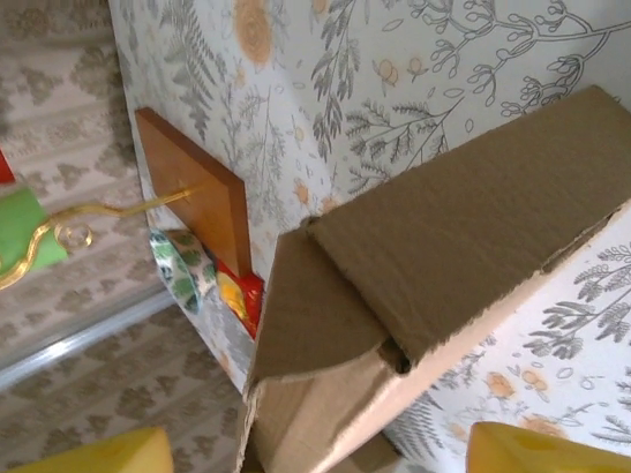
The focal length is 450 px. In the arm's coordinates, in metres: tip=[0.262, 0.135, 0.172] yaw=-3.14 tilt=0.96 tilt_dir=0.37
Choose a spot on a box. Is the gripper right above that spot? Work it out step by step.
Box: pixel (462, 218)
Where the gripper would land: (390, 397)
Gap right in the picture ≈ -0.018 m (measured parallel to the ground, though from here the point appears right of the landing spot)
Gap up in the picture ≈ 0.022 m
Picture right, in the arm's axes = (cos(yaw), sin(yaw)) = (cos(-3.14), sin(-3.14)) = (-1.000, -0.002)
Picture up, in the arm's axes = (-sin(yaw), cos(yaw)) = (0.002, -1.000)
Move = gap right · picture right + gap up · picture up = -0.018 · (-1.000, -0.002) + 0.022 · (0.002, -1.000) = (0.018, -0.022) m
Goal = tip + move = (0.262, 0.135) + (0.018, -0.022) = (0.280, 0.113) m
Distance to move = √(0.018² + (-0.022)²) = 0.028 m
Lined up (within 0.02 m)? 0.028 ≥ 0.02, so no
